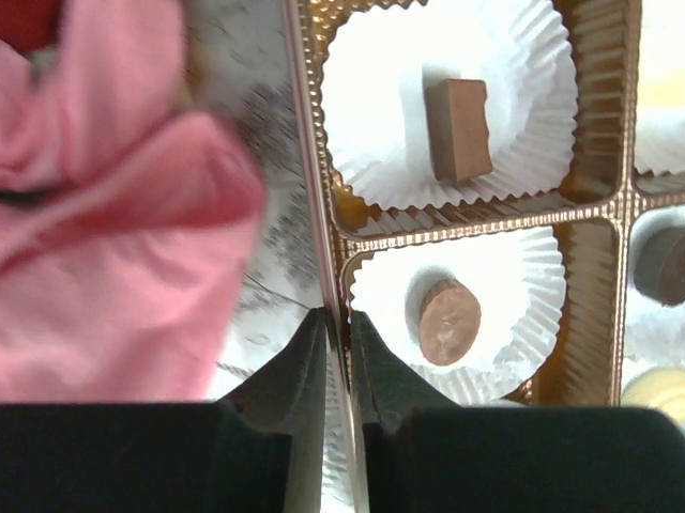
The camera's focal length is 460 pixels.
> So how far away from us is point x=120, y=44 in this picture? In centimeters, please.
It's roughly 14.0 centimeters from the lens.
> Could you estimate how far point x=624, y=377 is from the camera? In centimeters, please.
That's 19.5 centimeters.
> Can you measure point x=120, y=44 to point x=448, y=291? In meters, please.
They're about 0.135 meters apart.
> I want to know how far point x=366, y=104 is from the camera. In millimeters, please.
Close to 154 millimeters.
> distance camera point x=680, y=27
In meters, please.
Point x=680, y=27 sits about 0.163 meters away.
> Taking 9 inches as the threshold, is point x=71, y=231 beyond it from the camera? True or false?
False
